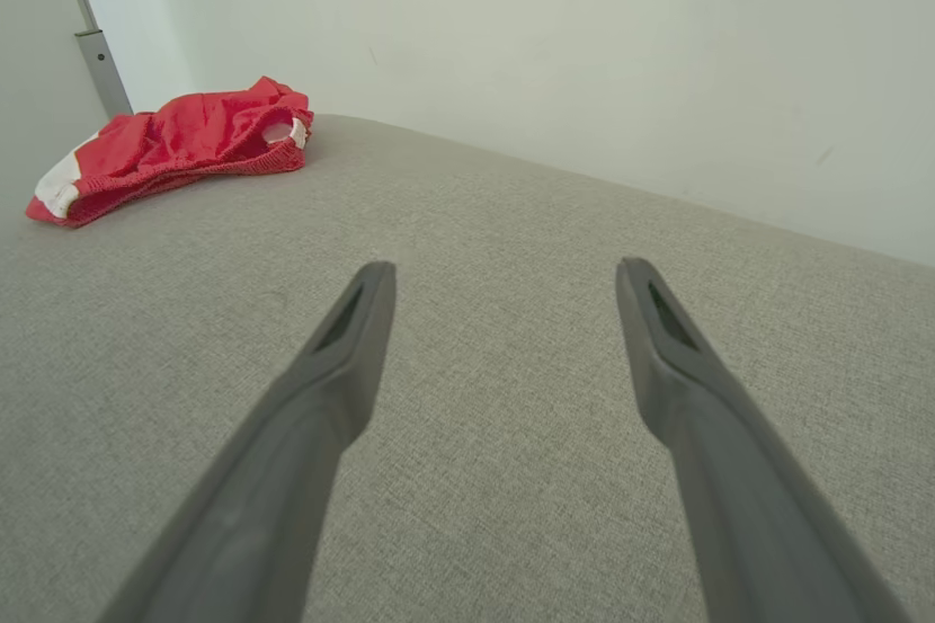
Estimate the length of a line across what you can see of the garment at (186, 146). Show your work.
Real size ≈ 22.5 cm
Edge pixels: (36, 186), (312, 114)
Size in pixels = √((312 - 36)² + (186 - 114)²) = 285 px
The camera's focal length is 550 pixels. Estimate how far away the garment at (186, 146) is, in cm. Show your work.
Distance = focal length × real size / size in pixels = 550 × 22.5 / 285 = 43.4 cm
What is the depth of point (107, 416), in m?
0.24
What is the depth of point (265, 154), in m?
0.43
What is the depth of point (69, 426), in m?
0.24
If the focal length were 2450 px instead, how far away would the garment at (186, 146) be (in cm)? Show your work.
Distance = focal length × real size / size in pixels = 2450 × 22.5 / 285 = 193.4 cm
